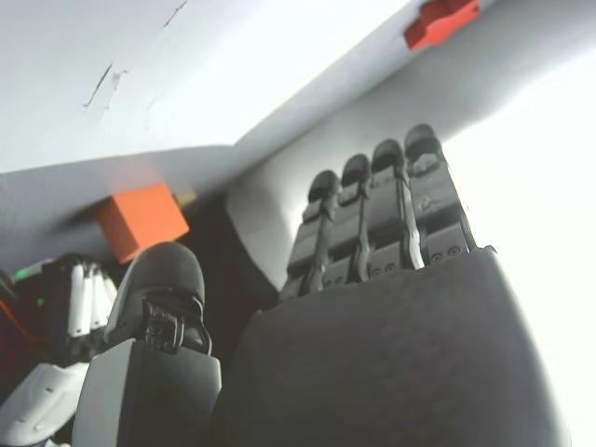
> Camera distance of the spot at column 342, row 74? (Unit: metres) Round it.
0.26
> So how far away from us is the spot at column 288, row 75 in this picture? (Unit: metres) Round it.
0.21
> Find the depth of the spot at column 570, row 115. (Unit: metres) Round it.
0.27
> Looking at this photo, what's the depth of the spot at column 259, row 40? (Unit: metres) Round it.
0.16
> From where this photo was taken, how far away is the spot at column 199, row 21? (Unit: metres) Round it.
0.12
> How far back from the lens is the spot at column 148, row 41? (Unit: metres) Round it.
0.12
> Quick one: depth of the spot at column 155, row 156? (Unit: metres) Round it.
0.25
